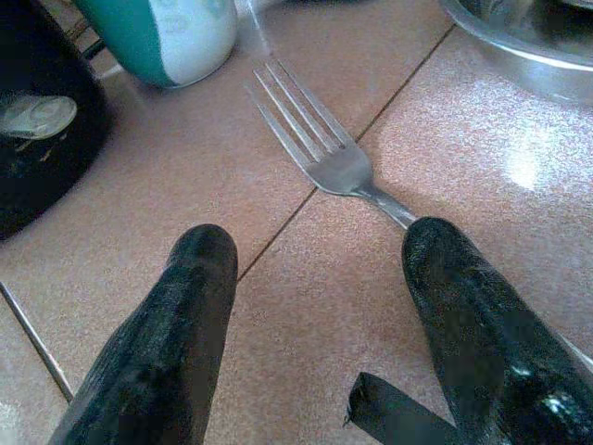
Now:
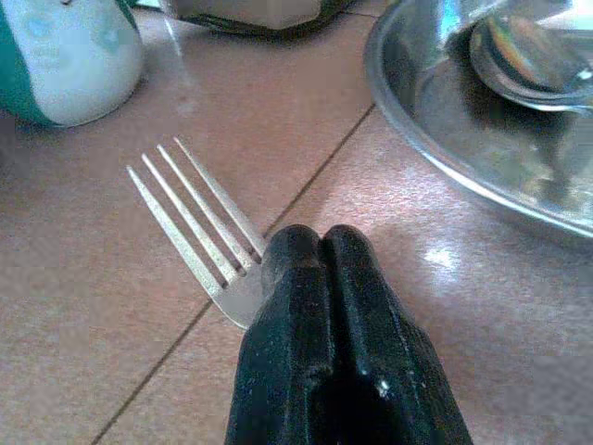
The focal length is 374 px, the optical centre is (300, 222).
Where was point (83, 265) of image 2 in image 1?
[209, 176]
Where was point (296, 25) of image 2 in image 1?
out of view
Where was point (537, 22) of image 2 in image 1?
out of view
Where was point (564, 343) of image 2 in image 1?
out of view
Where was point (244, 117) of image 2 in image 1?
[327, 61]
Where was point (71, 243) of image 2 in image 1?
[197, 163]
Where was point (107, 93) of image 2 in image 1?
[211, 54]
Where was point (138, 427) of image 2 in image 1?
[267, 271]
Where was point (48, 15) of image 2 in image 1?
out of view
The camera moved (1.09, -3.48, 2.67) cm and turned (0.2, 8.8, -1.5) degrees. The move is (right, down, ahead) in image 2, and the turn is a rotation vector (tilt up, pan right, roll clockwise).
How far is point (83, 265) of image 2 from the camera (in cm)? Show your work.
In image 1: (209, 176)
Lens distortion: small
With the camera's turn undone = (209, 176) rotated by (-0.2, -8.8, 1.5) degrees = (147, 172)
Shift in y = 172 - 265 = -93 px
Pixels from centre = 172 - 222 = -50 px
Depth = (focal length × move down - pixels from centre × move ahead) / shift = (374 × (-3.48) - (-50) × 2.67) / (-93) = (-1301.52 - (-133.5)) / (-93) = -1168.02 / (-93) = 12.6 cm
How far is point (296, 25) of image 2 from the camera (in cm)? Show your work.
In image 1: out of view, so can't triangulate
Estimated depth ≈ 18.3 cm
